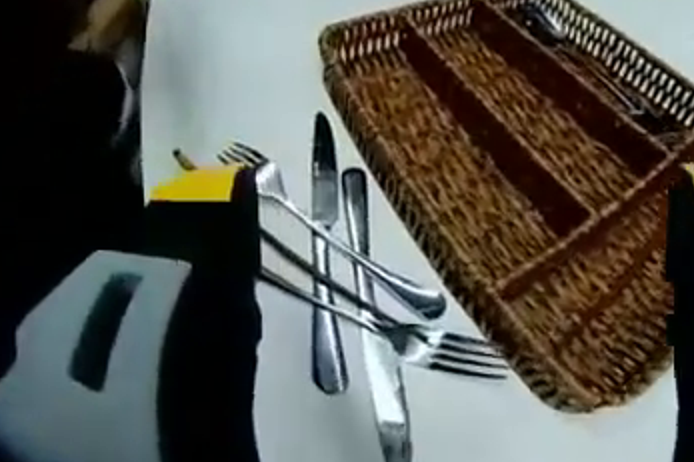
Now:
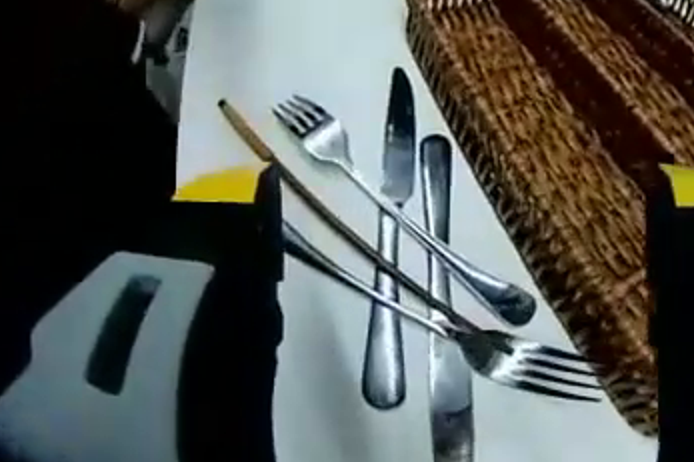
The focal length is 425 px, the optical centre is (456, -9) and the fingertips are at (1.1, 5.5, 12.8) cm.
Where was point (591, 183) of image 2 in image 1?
[486, 199]
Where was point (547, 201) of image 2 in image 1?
[440, 216]
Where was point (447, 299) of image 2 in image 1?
[372, 300]
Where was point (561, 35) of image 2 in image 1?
[452, 75]
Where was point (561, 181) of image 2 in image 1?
[460, 199]
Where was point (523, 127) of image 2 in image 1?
[425, 155]
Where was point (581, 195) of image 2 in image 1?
[478, 210]
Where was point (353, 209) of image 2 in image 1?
[291, 233]
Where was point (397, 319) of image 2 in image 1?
[334, 318]
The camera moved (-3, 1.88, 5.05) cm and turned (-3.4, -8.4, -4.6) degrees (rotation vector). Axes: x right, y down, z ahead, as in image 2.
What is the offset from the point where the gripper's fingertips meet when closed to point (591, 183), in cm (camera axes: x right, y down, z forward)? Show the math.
In image 1: (486, 199)
Lens distortion: too large to triangulate
Depth by eye ≈ 22.4 cm
Right of the camera ≈ 8.0 cm
Down from the camera ≈ 11.4 cm
Offset = (right, down, depth) - fingertips = (8.0, 11.4, 22.4) - (1.1, 5.5, 12.8) = (6.9, 5.9, 9.6) cm
Would the fingertips close on that exact spot? no
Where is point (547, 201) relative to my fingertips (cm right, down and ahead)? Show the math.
In image 1: (440, 216)
Lens distortion: too large to triangulate
Depth by eye ≈ 16.9 cm
Right of the camera ≈ 4.0 cm
Down from the camera ≈ 9.3 cm
Offset = (right, down, depth) - fingertips = (4.0, 9.3, 16.9) - (1.1, 5.5, 12.8) = (2.9, 3.8, 4.1) cm
Would the fingertips close on that exact spot? no
